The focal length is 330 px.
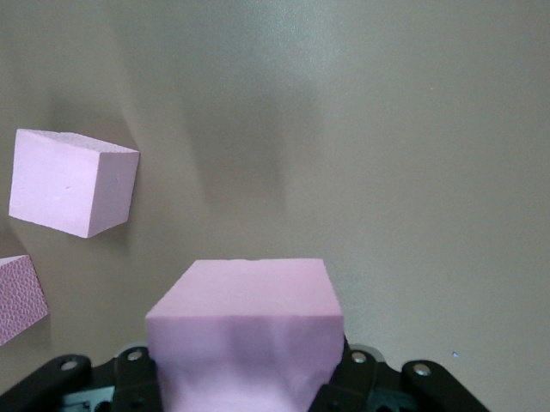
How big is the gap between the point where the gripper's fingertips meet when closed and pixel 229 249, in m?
0.136

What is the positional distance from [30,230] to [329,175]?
0.273 m

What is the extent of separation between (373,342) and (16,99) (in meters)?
0.376

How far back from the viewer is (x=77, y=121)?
280 mm

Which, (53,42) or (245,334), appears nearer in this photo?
(245,334)

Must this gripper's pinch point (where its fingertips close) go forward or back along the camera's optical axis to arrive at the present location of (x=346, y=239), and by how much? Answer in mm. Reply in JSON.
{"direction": "forward", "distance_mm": 122}

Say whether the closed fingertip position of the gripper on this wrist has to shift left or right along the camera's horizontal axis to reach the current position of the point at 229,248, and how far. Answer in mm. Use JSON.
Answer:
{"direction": "left", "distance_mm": 32}

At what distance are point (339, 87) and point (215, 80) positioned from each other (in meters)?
0.100

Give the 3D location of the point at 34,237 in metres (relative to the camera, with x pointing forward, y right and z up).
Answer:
(0.302, -0.222, -0.025)

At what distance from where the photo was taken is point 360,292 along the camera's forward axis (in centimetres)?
29.4

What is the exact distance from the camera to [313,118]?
269 millimetres

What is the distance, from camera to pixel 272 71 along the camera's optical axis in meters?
0.264

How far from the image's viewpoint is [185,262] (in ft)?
0.977

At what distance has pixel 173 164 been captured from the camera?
28.2 cm

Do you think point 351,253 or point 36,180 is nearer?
point 36,180

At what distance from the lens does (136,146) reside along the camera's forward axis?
0.922ft

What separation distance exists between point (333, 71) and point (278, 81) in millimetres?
45

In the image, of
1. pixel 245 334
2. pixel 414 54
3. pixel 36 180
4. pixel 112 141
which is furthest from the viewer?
pixel 112 141

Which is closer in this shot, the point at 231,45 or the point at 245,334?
the point at 245,334

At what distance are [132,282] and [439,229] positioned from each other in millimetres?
276

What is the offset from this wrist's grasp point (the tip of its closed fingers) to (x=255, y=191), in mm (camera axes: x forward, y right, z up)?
(118, -8, 77)

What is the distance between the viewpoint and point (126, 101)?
27.5cm

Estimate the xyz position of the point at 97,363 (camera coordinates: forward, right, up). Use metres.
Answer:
(0.322, -0.176, -0.150)

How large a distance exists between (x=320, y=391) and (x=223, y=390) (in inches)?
1.61

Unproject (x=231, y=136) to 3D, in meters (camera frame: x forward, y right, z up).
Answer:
(0.275, -0.038, 0.060)

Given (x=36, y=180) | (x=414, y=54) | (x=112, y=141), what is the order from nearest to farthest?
(x=36, y=180) < (x=414, y=54) < (x=112, y=141)

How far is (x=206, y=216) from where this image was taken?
0.289 metres
